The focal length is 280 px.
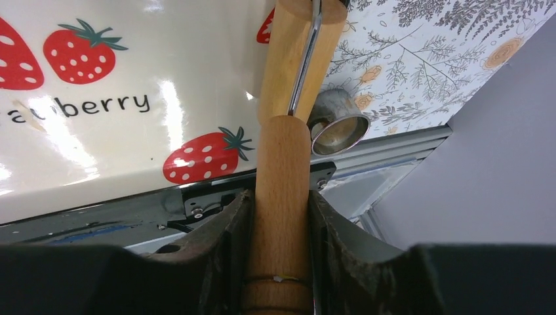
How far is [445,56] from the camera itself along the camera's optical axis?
0.277m

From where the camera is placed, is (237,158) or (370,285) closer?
(370,285)

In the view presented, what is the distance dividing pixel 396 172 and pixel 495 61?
0.783 feet

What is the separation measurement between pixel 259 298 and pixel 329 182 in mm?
341

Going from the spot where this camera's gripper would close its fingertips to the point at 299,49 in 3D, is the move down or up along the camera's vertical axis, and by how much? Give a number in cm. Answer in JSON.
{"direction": "up", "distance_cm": 8.0}

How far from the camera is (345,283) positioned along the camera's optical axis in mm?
65

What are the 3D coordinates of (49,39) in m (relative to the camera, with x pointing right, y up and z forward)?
(-0.118, 0.062, 0.143)

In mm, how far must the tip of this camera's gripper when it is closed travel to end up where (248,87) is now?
102

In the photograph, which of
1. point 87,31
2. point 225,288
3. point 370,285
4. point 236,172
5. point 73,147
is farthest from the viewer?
point 236,172

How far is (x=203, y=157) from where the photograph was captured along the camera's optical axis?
0.267 meters

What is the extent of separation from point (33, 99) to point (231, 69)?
0.392 feet

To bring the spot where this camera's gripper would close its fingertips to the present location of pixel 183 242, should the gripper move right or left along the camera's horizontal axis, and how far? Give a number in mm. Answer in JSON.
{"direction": "left", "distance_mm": 27}

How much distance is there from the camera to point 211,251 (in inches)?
2.82

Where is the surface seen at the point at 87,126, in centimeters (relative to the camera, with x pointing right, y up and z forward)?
(-13.4, 2.4, 19.5)

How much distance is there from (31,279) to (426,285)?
4.7 cm

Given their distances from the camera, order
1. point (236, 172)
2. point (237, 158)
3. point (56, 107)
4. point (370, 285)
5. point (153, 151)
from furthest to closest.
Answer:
point (236, 172) → point (237, 158) → point (153, 151) → point (56, 107) → point (370, 285)

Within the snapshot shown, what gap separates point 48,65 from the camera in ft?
0.502

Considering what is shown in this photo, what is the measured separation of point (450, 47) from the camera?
0.267 m

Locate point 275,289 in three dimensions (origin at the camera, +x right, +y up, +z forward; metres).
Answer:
(-0.002, -0.049, 0.107)

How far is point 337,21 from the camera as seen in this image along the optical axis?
15.6 cm

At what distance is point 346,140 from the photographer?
0.283 m

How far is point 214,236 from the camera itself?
8.5 cm

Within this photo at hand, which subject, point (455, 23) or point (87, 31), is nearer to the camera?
point (87, 31)

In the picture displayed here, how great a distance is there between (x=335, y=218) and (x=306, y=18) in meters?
0.108

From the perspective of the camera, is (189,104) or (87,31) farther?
(189,104)

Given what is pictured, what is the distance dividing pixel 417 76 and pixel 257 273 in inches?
10.54

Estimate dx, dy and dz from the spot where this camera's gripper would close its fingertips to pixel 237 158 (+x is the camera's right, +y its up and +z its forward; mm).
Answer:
(-43, 21, 137)
